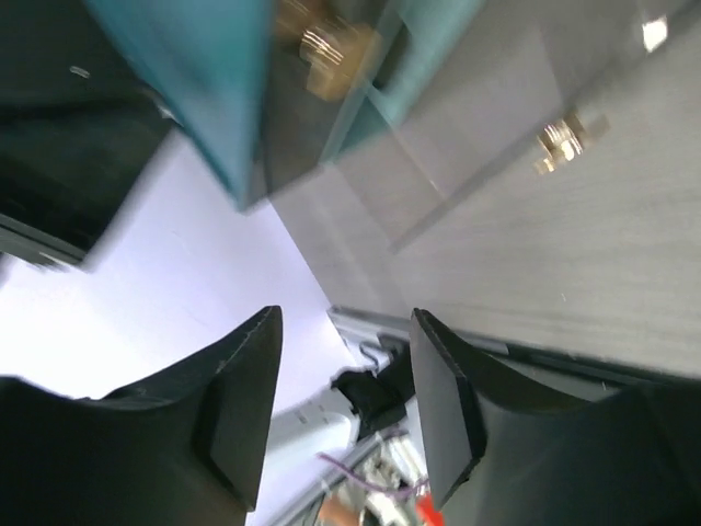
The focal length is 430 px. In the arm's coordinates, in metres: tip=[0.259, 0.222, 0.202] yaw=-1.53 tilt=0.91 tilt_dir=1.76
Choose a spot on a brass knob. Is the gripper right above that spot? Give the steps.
Brass knob: at (329, 49)
Spot straight below the gripper: (642, 107)
Error right in the picture: about -0.103 m
Error up in the picture: about 0.023 m
Picture right, in the arm's axes = (cos(yaw), sin(yaw)) = (cos(-1.53), sin(-1.53)) = (0.041, -0.999)
Picture up, in the arm's axes = (-sin(yaw), cos(yaw)) = (0.999, 0.041)
Move = error right * picture right + error up * picture up = -0.103 * (0.041, -0.999) + 0.023 * (0.999, 0.041) = (0.019, 0.104) m
New position = tip + move = (0.259, 0.222) + (0.019, 0.104) = (0.278, 0.326) m
Length of the move = sqrt(0.019^2 + 0.104^2) = 0.106 m
Lined up (within 0.02 m)? 0.106 >= 0.02, so no
